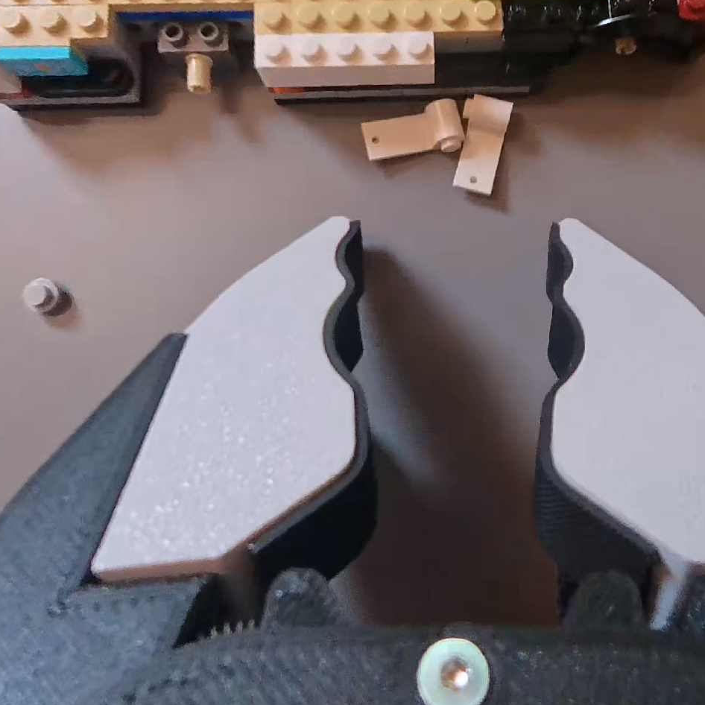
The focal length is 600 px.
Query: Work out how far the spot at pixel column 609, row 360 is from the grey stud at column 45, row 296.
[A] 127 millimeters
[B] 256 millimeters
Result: A
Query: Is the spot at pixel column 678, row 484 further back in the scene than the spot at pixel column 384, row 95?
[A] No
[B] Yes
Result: A
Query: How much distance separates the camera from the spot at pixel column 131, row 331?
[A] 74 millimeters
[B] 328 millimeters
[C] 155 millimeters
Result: C
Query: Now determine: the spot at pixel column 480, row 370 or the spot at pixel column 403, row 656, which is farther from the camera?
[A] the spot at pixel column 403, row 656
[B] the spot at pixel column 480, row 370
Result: B
